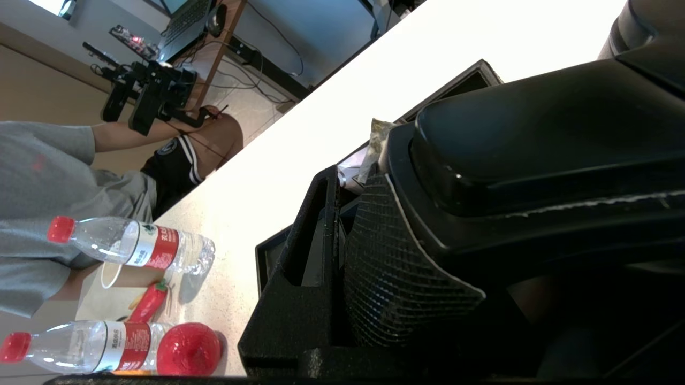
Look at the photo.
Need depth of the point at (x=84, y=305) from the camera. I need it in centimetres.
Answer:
87.1 centimetres.
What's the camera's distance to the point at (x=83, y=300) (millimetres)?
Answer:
886 millimetres.
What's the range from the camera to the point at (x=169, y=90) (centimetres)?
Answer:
100.6 centimetres.
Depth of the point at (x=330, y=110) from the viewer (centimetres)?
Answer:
47.1 centimetres.
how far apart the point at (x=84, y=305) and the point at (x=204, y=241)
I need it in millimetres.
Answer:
569 millimetres.
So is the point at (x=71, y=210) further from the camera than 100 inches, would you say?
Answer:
No.
